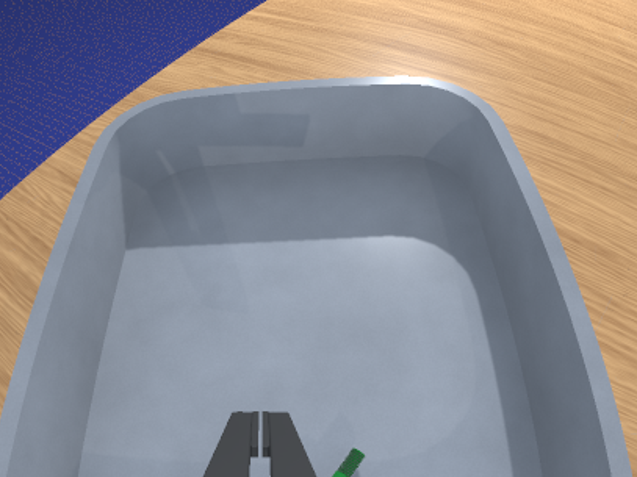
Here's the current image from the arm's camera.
**Judging by depth only, is the bin located at (313, 310) nearer to the viewer than the spot at pixel (58, 296)? Return a boolean.**
False

**From the camera's point of view, which is nearer: the spot at pixel (271, 127) or the spot at pixel (399, 49)? Tell me briefly.**
The spot at pixel (271, 127), by the look of it.

**hey which is further back, the spot at pixel (177, 110) or the spot at pixel (529, 57)
Tell me briefly.**
The spot at pixel (529, 57) is farther.

**What's the camera depth reading for the spot at pixel (349, 358)? Tell me briefly.**
About 191 mm.

